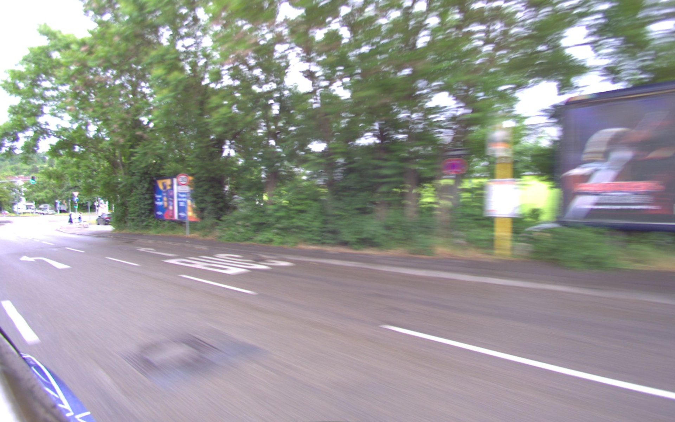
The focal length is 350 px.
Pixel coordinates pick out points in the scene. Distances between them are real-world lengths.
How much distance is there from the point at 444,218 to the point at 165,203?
19457 millimetres

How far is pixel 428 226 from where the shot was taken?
9719mm

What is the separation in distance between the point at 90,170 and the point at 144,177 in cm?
535

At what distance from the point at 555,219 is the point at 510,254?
1.42m

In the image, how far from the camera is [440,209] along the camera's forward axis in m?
9.75

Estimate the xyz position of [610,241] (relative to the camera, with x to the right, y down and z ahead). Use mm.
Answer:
(5416, 603, 6828)

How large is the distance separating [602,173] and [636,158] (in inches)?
23.8

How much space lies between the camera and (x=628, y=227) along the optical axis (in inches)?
283

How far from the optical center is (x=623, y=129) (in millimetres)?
7146

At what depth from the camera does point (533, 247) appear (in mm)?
8729

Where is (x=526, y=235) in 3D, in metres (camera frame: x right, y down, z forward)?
(4.79, 0.61, 8.68)

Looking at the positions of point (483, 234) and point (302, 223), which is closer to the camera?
point (483, 234)

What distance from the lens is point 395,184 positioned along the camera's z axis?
1011 centimetres

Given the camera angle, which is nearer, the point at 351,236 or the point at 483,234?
the point at 483,234

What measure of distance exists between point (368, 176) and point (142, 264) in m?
7.37

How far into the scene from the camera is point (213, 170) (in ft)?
52.6

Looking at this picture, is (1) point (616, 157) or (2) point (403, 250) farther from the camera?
(2) point (403, 250)

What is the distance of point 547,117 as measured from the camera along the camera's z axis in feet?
30.5

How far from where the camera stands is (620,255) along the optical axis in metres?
6.68

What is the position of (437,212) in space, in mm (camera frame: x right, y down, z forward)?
(2823, 82, 9391)

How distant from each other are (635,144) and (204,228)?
1610 centimetres

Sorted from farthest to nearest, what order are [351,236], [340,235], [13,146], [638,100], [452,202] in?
[13,146], [340,235], [351,236], [452,202], [638,100]

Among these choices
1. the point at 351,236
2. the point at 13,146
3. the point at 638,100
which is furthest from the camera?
the point at 13,146
